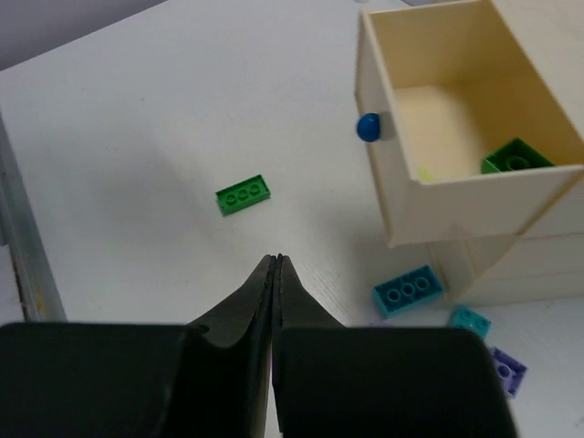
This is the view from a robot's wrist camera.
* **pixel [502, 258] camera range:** 10 inches.
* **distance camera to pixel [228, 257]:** 17 inches.
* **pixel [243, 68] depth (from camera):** 23 inches.
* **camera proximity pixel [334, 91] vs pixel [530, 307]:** Pixel [530, 307].
